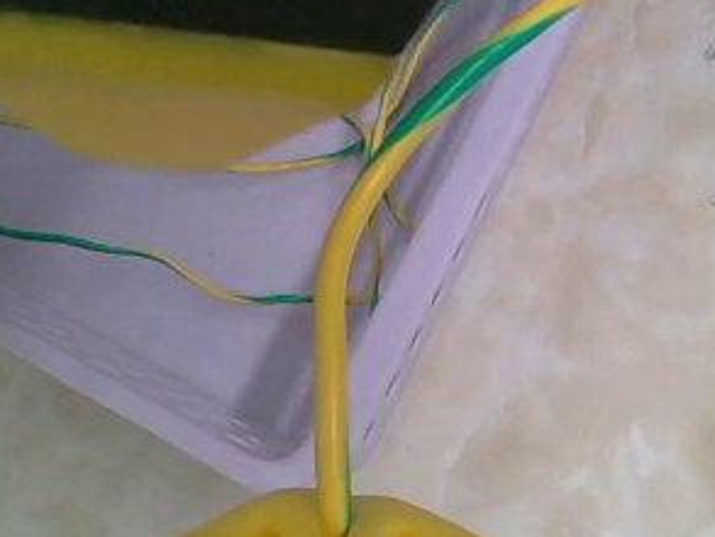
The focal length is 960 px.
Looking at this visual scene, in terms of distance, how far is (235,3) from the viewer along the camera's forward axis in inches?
2.45

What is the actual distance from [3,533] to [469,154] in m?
0.209

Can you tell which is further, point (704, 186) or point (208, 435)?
point (704, 186)

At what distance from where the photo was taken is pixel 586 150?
0.311 m

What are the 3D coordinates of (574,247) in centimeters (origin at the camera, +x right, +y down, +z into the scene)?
(6.8, -0.7, 30.3)

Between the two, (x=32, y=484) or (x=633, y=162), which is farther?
(x=32, y=484)

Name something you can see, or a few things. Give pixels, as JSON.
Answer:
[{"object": "lilac basket", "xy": [174, 386]}, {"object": "yellow-and-green cable", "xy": [335, 386]}]

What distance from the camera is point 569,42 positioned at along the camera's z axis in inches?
12.67

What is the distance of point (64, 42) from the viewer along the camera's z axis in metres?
0.063

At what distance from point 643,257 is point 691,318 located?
0.023 metres

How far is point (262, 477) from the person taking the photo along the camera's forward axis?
8.78 inches

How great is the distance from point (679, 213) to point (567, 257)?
1.44 inches

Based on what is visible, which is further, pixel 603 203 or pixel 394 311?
pixel 603 203

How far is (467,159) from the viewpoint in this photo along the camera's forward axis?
0.759ft

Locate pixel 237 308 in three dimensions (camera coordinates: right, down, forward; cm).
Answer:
(-4.0, 1.3, 32.3)

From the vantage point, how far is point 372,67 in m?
0.067

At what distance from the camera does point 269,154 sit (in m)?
0.336

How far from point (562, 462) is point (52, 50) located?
249mm
